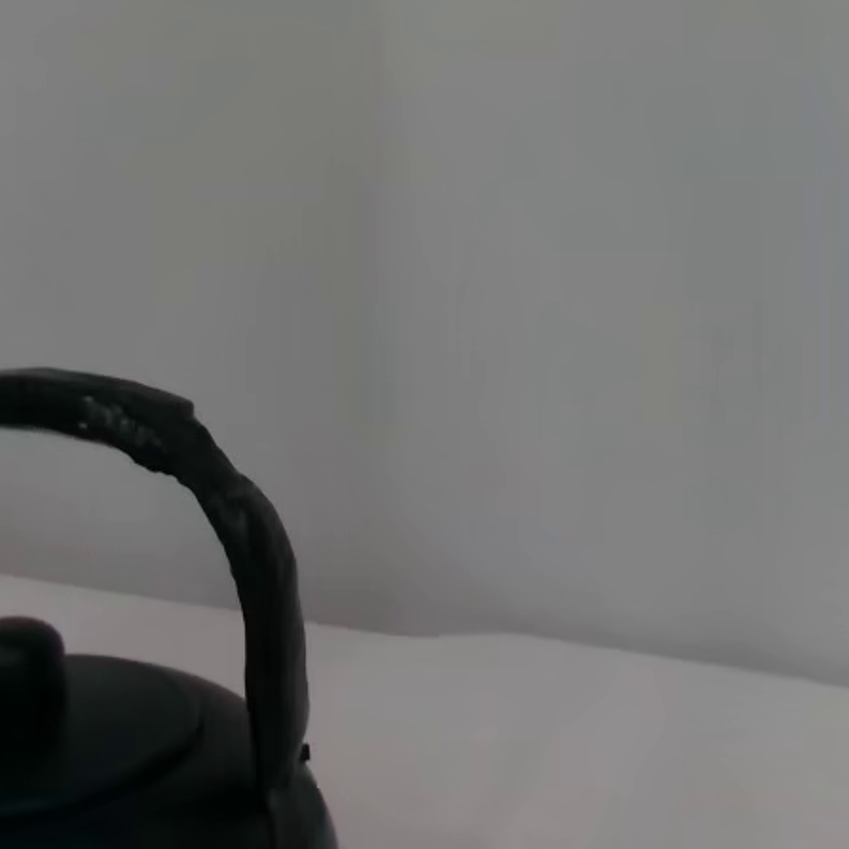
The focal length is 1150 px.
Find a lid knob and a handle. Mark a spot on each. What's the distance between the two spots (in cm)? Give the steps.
Lid knob: at (10, 707), depth ≈ 22.6 cm
Handle: at (149, 422), depth ≈ 21.9 cm
Offset in the image plane ≈ 6.3 cm
Depth offset = 22.6 − 21.9 = 0.7 cm
Straight-line distance = √(offset in the image plane² + depth offset²) = √(6.3² + 0.7²) = 6.3 cm
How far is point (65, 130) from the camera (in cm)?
55.8
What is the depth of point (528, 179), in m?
0.507
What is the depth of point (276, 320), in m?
0.549
